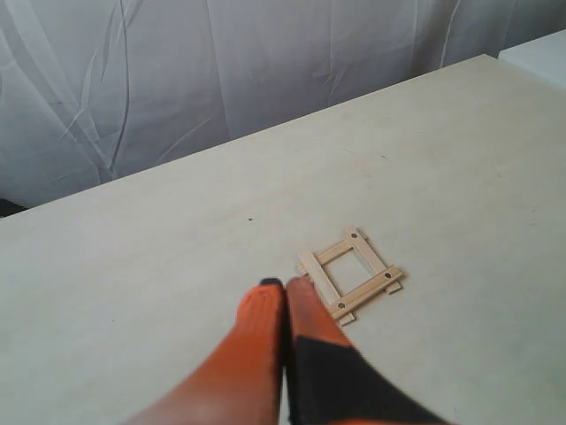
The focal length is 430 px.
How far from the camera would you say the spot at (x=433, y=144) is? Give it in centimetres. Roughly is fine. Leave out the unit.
77
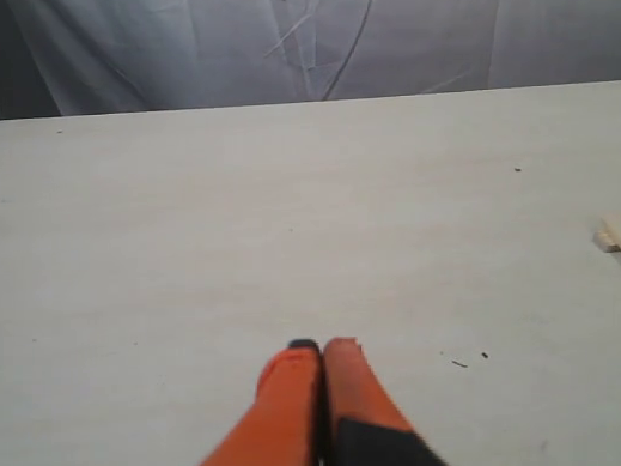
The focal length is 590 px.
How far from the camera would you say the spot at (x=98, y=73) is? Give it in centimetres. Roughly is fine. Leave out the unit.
86
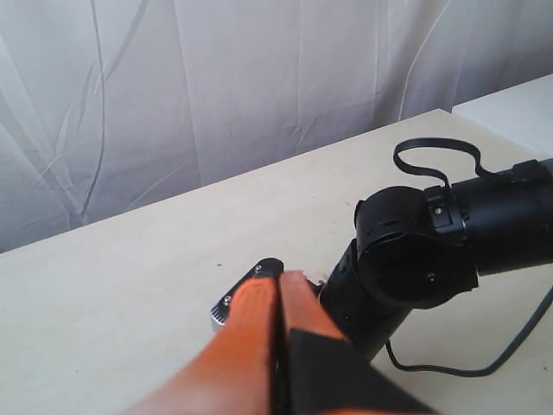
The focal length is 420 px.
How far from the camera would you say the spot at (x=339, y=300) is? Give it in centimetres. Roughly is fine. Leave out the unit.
34
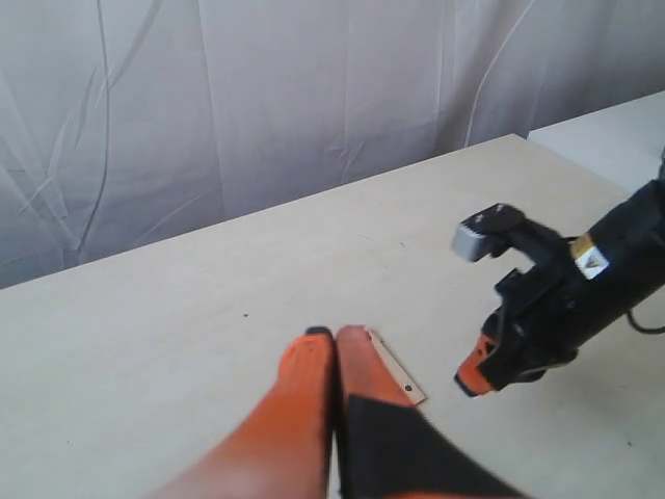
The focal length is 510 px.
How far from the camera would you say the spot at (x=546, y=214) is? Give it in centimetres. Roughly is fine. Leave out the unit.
85
